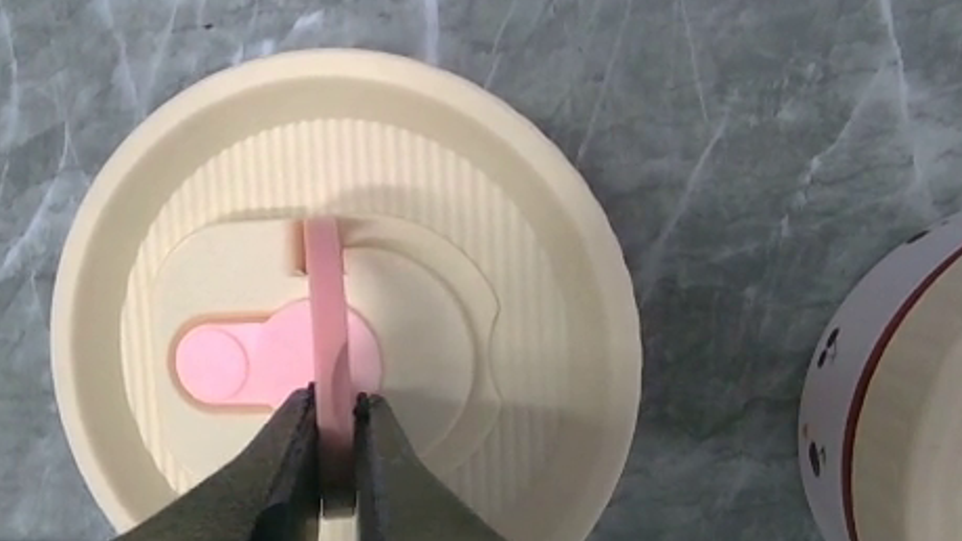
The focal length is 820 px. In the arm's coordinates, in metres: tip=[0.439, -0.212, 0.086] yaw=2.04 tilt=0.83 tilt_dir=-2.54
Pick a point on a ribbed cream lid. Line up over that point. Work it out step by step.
Ribbed cream lid: pixel (952, 430)
Where the gripper would land: (341, 408)
Offset right in the image ≈ 0.106 m
Offset up in the image ≈ -0.001 m
Image right, in the arm's axes = (cos(yaw), sin(yaw)) = (cos(2.04), sin(2.04)) = (-0.452, 0.892)
Image up, in the arm's axes = (-sin(yaw), cos(yaw)) = (-0.892, -0.452)
Move = offset right × image right + offset up × image up = 0.106 × (-0.452, 0.892) + (-0.001) × (-0.892, -0.452) = (-0.047, 0.095) m
New position = tip + move = (0.439, -0.212) + (-0.047, 0.095) = (0.392, -0.117) m
Length of the move = √((-0.047)² + 0.095²) = 0.106 m
Lined up before the move (within 0.02 m)? 0.106 ≥ 0.02, so no
